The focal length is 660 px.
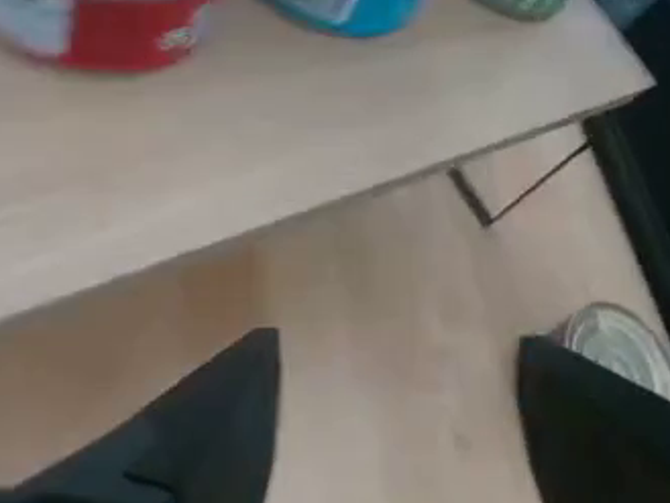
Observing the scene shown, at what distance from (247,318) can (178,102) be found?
0.159 metres

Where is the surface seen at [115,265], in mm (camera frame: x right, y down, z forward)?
(-54, 3, 163)

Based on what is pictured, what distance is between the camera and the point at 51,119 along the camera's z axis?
17.3 centimetres

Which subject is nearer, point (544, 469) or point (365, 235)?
point (544, 469)

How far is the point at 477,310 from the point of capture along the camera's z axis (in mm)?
400

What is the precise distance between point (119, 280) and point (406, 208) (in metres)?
0.270

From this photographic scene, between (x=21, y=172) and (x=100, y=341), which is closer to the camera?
(x=21, y=172)

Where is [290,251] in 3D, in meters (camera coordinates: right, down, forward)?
(-0.024, 0.000, 0.362)

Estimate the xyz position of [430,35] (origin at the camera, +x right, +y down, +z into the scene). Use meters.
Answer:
(0.038, -0.086, 0.261)

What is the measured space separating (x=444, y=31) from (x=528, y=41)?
47mm

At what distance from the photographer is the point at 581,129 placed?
530 mm

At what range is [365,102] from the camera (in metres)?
0.227

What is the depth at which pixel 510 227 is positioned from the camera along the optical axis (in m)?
0.445

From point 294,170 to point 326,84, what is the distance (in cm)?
4.0

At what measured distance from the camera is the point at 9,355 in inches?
10.97

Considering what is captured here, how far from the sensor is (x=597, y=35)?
0.318m

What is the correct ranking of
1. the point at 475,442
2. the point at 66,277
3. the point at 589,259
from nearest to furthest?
1. the point at 66,277
2. the point at 475,442
3. the point at 589,259

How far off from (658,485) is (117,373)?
0.864ft

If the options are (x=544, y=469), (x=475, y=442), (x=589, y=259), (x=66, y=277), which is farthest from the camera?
(x=589, y=259)

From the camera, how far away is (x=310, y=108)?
0.704 ft

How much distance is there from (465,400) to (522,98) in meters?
0.176

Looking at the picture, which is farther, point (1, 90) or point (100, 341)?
point (100, 341)

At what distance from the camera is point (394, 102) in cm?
23.3
